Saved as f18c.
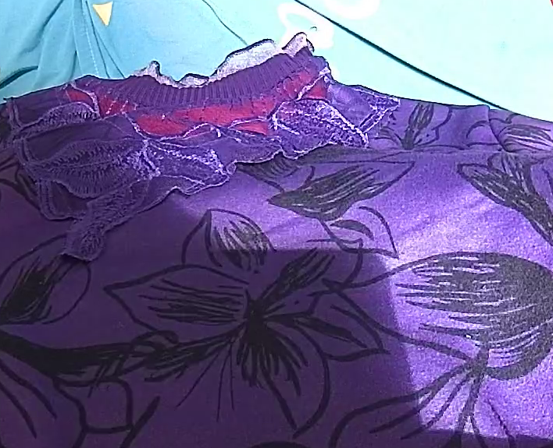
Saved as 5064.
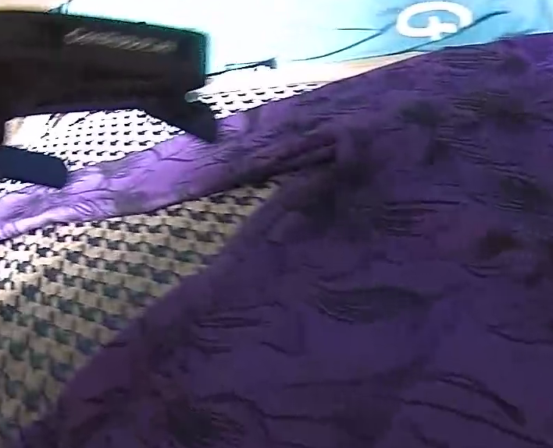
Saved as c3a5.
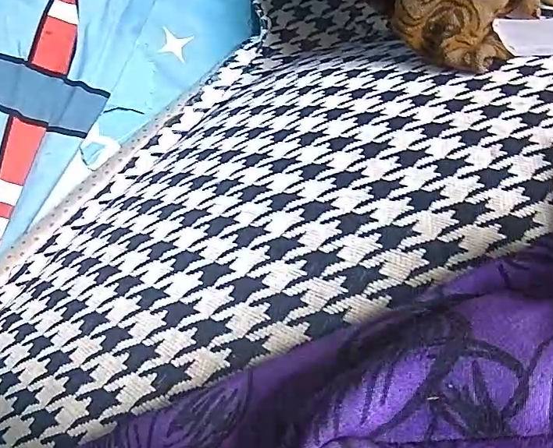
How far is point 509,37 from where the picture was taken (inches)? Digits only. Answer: 12.5
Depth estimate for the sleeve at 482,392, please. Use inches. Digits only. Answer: 5.4
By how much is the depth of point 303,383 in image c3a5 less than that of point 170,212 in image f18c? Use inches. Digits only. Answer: 3.0
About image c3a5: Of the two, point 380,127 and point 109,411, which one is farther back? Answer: point 380,127
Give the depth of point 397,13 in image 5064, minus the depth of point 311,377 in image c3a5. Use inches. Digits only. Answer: 15.1
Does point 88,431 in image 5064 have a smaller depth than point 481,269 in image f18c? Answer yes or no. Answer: no
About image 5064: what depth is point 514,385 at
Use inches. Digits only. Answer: 7.8
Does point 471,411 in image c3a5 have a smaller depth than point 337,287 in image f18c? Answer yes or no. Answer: yes
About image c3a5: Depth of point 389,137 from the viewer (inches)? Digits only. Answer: 11.4
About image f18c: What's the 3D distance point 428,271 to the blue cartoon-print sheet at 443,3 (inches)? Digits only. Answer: 9.8
